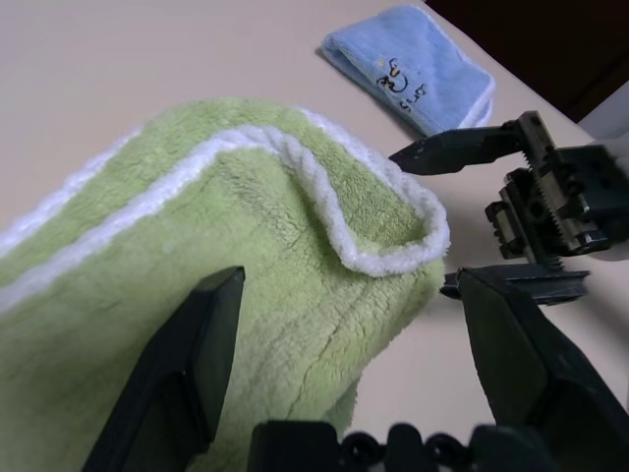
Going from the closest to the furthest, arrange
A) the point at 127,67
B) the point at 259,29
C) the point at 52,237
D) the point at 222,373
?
1. the point at 222,373
2. the point at 52,237
3. the point at 127,67
4. the point at 259,29

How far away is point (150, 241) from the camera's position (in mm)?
142

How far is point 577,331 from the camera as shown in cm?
30.4

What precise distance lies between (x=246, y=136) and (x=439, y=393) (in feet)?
0.582

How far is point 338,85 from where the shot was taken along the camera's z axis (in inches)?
14.37

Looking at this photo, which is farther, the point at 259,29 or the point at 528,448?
the point at 259,29

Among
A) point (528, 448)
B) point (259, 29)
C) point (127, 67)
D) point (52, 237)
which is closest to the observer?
point (528, 448)

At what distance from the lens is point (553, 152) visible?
0.200 meters

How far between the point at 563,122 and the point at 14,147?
606 millimetres

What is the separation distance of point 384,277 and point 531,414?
7.0 cm

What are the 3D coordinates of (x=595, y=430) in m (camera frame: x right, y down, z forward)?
(0.049, 0.033, 0.068)

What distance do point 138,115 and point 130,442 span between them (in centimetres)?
23.1

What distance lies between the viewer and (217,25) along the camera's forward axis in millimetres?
342

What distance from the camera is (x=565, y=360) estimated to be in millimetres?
78

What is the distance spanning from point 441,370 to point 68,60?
31.0cm

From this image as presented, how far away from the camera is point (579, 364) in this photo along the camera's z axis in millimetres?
77

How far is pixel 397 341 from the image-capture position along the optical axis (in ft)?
0.760

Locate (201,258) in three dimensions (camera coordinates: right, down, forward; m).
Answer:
(-0.042, 0.006, 0.143)

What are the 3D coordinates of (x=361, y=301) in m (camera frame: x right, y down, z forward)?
(0.016, 0.022, 0.141)

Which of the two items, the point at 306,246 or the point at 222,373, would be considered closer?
the point at 222,373

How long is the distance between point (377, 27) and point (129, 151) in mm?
321

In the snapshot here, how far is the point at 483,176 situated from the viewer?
1.239 ft

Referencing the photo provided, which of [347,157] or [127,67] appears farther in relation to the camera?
[127,67]
